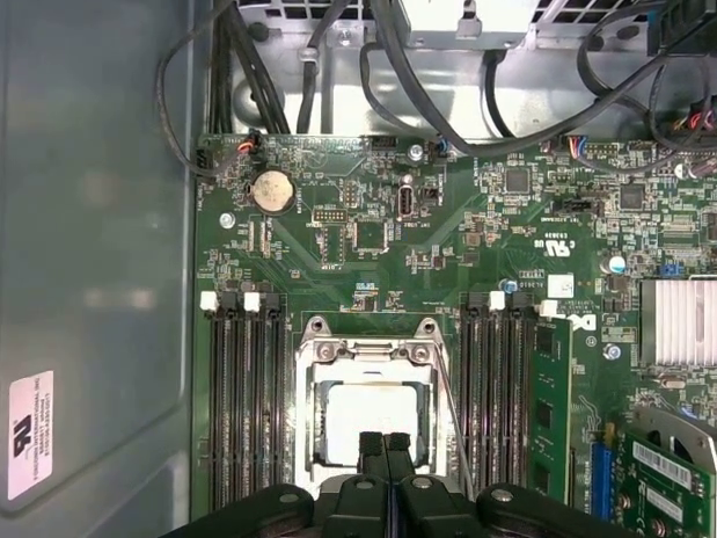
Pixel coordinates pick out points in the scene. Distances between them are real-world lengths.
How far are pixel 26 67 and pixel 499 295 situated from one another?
0.622 ft

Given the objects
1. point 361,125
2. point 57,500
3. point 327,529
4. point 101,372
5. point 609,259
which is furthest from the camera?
point 361,125

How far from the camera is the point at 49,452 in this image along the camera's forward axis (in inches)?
5.04

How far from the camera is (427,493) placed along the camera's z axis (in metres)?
0.106

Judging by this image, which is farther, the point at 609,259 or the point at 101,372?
the point at 609,259

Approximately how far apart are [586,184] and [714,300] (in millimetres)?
83

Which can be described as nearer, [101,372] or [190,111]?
[101,372]

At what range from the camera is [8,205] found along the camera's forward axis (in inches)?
4.45

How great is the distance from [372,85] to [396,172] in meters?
0.053

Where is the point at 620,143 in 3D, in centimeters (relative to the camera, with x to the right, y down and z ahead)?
(13.3, -6.4, 23.3)

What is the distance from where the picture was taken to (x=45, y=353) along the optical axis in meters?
0.127

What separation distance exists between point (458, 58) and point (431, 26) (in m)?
0.105

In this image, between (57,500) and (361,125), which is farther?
(361,125)

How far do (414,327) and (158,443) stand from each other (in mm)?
128

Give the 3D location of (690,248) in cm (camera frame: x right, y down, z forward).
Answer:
(16.9, -1.0, 23.1)

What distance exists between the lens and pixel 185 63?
22.3 cm

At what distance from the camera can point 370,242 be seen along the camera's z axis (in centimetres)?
23.2

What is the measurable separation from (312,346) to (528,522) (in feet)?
0.470

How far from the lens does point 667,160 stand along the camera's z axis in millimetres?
230

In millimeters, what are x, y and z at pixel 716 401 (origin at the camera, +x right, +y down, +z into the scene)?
(181, 67, 229)

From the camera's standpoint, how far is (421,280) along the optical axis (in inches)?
9.09

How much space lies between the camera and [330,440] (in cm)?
22.1

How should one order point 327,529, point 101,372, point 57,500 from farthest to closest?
point 101,372 > point 57,500 > point 327,529
